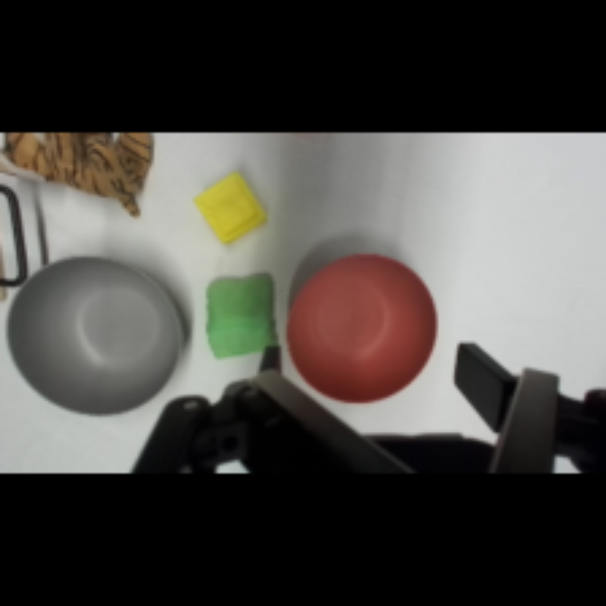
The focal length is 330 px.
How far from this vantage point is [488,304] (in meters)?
0.446

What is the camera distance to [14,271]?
0.382m

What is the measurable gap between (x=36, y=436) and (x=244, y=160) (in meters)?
0.437

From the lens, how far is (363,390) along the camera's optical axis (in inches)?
16.20

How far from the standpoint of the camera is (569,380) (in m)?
0.482

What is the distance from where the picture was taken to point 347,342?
17.00 inches

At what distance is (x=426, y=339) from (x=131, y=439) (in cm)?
40.2

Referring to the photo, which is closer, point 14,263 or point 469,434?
point 14,263

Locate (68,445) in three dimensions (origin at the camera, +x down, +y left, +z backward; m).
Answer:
(0.180, 0.306, -0.425)

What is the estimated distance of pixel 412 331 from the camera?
41.3cm

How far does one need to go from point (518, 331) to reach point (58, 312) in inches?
23.21

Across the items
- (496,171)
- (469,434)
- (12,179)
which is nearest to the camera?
(12,179)

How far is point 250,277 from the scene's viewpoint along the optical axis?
0.400m

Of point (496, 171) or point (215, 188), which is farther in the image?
point (496, 171)

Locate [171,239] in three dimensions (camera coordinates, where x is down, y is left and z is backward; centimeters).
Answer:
(-8.1, 15.9, -39.2)

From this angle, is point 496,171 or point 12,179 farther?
point 496,171

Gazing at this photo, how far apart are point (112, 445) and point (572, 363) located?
0.652m

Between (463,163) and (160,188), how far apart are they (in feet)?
1.210

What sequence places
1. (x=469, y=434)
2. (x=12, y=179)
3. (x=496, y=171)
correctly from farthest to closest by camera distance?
(x=469, y=434), (x=496, y=171), (x=12, y=179)

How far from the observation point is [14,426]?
41.4 centimetres

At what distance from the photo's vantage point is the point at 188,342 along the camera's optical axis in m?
0.417

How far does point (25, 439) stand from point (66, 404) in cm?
11.5

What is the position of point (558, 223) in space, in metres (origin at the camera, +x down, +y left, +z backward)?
(-0.112, -0.337, -0.433)
